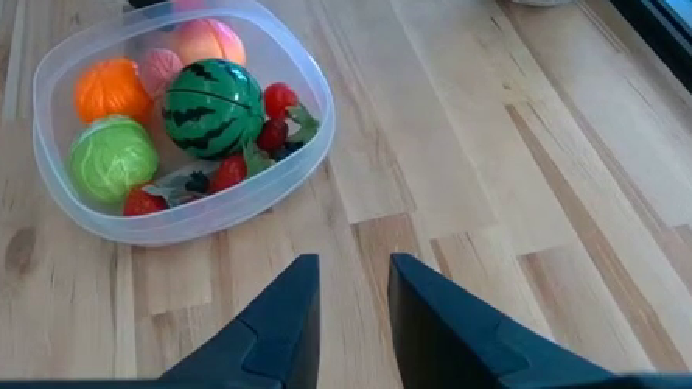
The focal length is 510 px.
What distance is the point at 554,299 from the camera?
29.6 cm

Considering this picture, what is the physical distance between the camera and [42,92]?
11.59 inches

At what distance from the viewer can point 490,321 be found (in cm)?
7.5

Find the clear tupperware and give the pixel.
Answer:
(179, 117)

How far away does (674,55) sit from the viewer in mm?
404

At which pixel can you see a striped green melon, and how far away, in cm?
(213, 105), 27.6 cm

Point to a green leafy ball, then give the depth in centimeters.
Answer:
(114,154), 28.1 centimeters

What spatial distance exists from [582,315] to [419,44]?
23.4 cm

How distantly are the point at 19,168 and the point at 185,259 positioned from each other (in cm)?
13.8

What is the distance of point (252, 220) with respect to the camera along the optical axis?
0.311 metres

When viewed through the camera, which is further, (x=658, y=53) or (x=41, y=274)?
(x=658, y=53)

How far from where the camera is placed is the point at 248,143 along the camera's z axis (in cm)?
29.2

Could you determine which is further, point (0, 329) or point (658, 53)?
point (658, 53)

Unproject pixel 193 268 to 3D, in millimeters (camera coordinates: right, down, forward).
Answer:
(-89, 43, 291)

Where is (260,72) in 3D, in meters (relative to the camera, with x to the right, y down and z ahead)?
(-0.059, -0.083, 0.342)

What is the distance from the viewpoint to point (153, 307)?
0.908 feet

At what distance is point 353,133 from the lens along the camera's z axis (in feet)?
1.163

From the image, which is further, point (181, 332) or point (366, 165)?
point (366, 165)

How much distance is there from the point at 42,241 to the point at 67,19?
0.697 ft

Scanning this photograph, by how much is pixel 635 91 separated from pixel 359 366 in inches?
11.67
